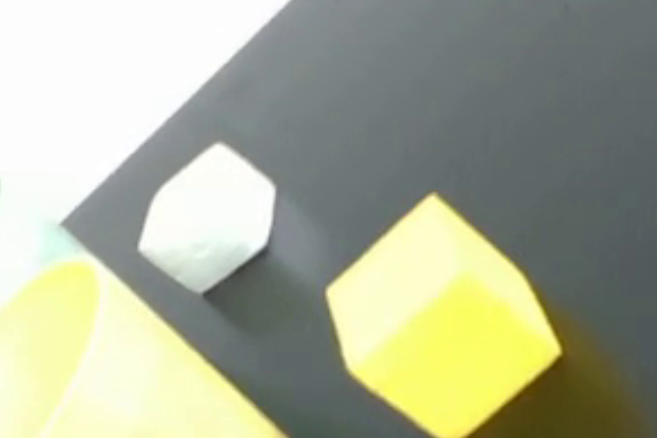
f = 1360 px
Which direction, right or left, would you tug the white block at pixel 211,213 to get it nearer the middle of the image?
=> right
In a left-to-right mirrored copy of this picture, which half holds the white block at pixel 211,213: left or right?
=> right
